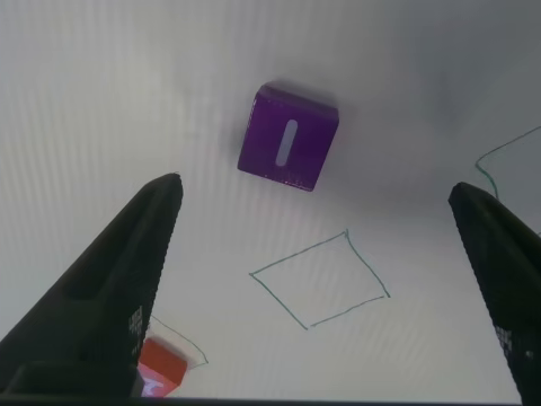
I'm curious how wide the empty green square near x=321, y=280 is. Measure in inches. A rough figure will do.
2 inches
